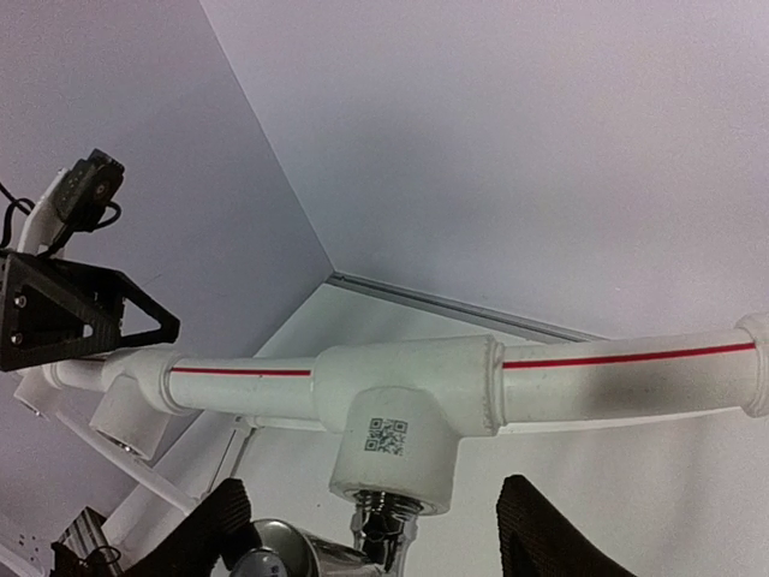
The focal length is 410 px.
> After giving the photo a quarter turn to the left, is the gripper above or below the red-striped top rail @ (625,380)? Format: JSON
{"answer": "below"}
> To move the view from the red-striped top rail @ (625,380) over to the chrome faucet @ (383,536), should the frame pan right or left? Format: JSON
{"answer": "left"}
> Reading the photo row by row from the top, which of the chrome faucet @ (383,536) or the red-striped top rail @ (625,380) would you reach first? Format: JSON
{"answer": "the red-striped top rail"}
